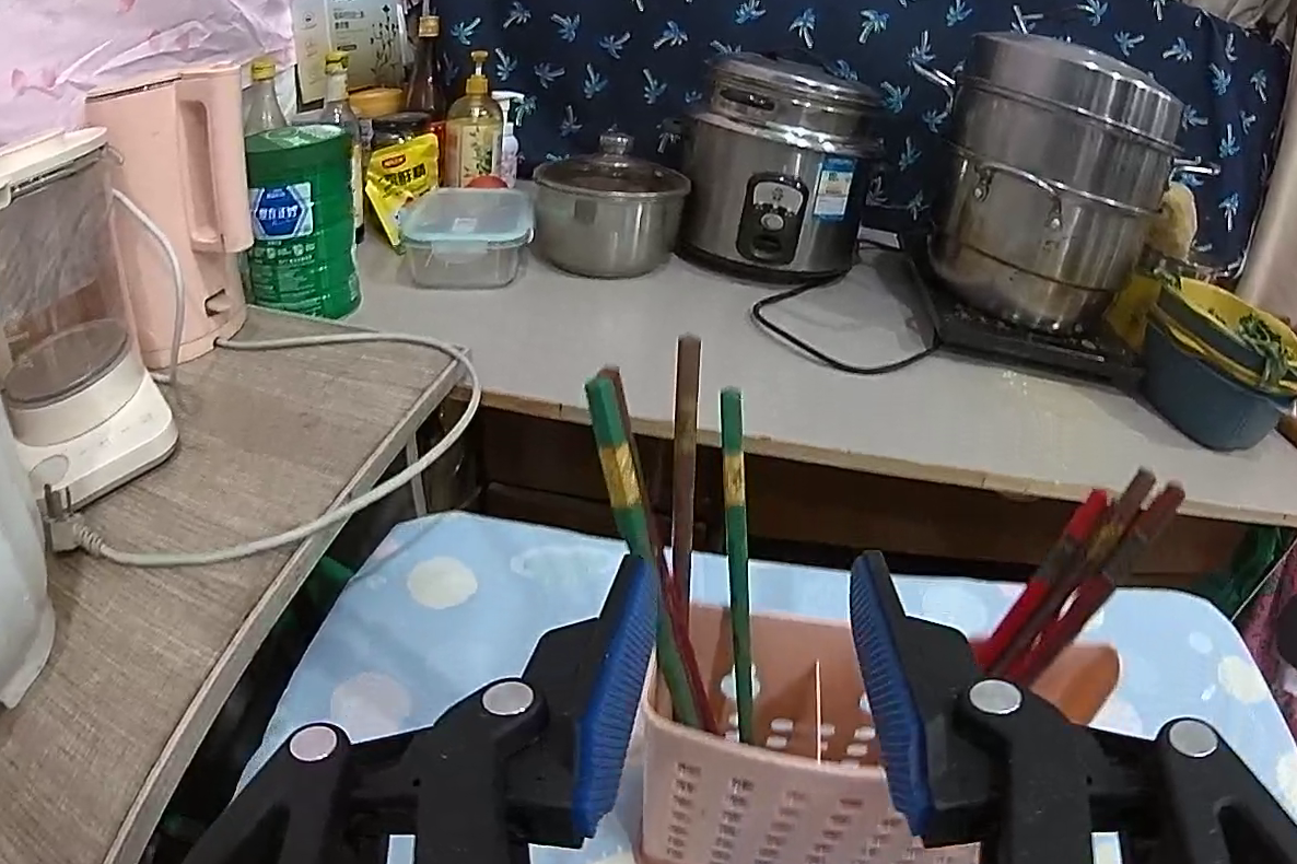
The rice cooker at x=781, y=140: how wide? Reply in plain English.
From the image, the width of the rice cooker at x=781, y=140 is estimated at 22.5 centimetres.
Tell me which of the pink perforated utensil holder at x=781, y=821 and the rice cooker at x=781, y=140 is more distant from the lens. Reply in plain English.
Depth comparison of the pink perforated utensil holder at x=781, y=821 and the rice cooker at x=781, y=140: the farther is the rice cooker.
